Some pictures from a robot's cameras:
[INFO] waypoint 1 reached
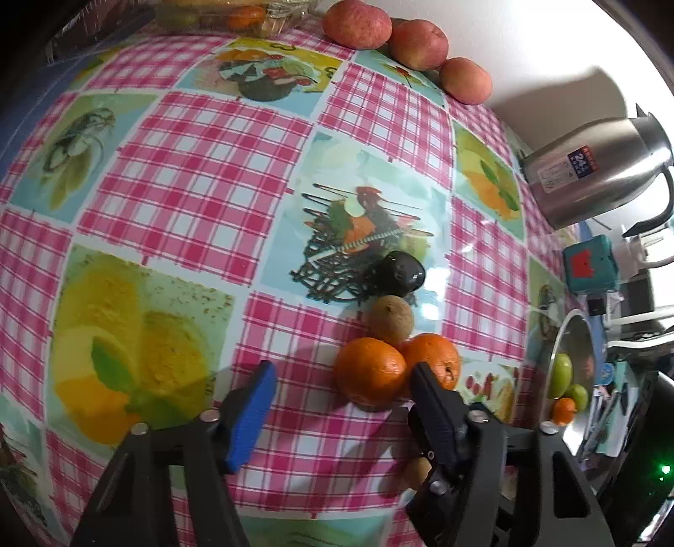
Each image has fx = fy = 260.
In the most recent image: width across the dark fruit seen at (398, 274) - 1 inch
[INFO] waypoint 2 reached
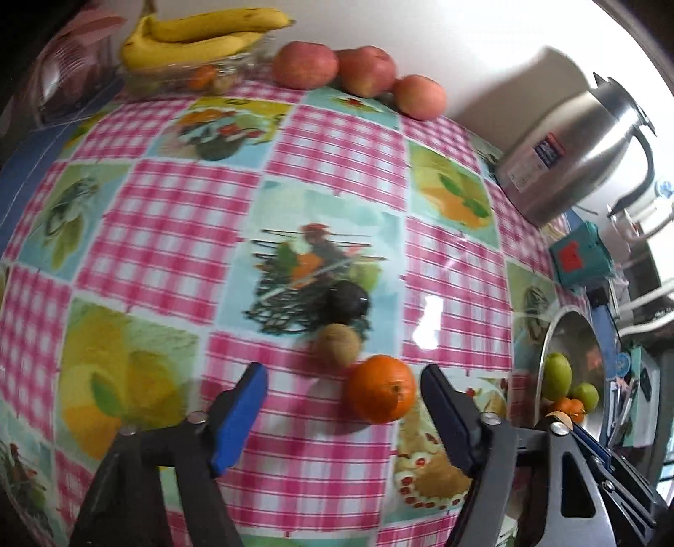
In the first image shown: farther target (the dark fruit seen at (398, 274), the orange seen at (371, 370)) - the dark fruit
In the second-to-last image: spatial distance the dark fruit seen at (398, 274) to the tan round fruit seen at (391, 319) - 1 inch
